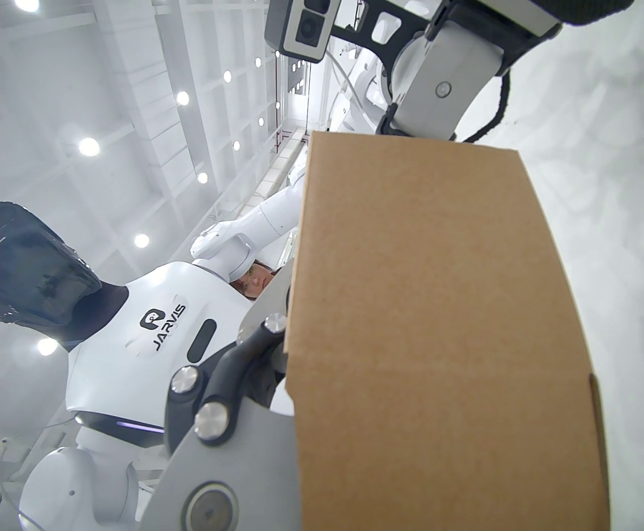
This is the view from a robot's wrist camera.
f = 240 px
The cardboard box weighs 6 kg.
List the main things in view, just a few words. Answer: cardboard box, white robot, gripper, ceiling lights, part of a person's face
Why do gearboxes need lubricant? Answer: Lubricant cuts friction and wear between the gear teeth and helps carry away heat.
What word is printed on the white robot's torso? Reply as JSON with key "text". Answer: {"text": "JARVIS"}
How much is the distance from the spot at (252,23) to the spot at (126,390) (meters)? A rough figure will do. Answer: 7.5 metres
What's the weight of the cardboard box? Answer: The cardboard box weighs 6 kg.
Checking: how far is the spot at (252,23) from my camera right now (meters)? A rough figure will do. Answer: 5.2 metres
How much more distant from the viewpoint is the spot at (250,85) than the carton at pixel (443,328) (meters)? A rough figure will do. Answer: 5.7 metres
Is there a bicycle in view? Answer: No, there's no bicycle in view.
